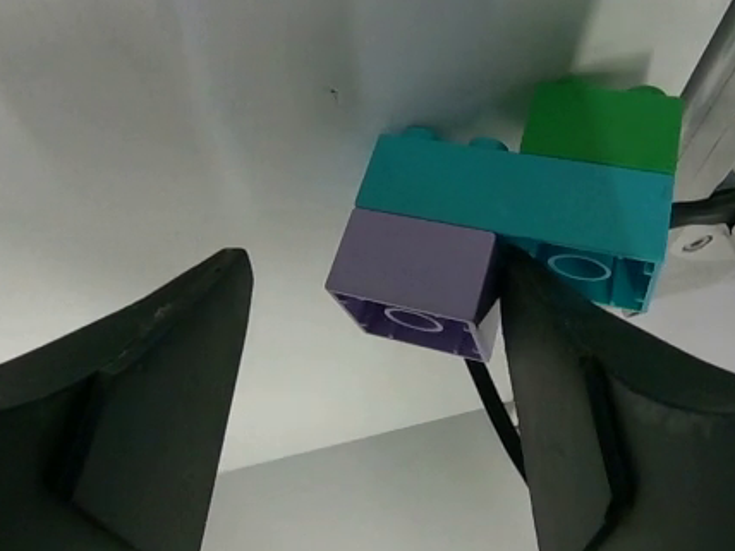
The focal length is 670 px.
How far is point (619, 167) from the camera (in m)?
0.137
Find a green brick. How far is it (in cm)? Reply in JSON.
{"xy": [583, 122], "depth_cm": 14.6}
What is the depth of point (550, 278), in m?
0.123
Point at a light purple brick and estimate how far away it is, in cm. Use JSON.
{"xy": [411, 277], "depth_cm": 13.5}
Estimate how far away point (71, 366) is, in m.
0.083
